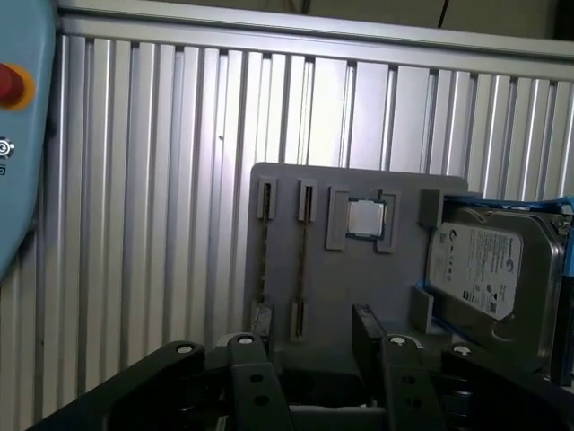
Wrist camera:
Query: Give your best guess for how wide the square processor chip near 365,218 is. Use cm.
Result: Approx. 3.2 centimeters.
Query: How far away does the red button near 10,85 sit from the point where this was shot? Use cm.
Result: Approx. 26.9 centimeters.
Query: At what distance from the camera does the holder near 359,279 appear? Use cm.
Result: Approx. 33.7 centimeters.
Query: the depth at the square processor chip near 365,218? Use cm.
Result: Approx. 32.4 centimeters.
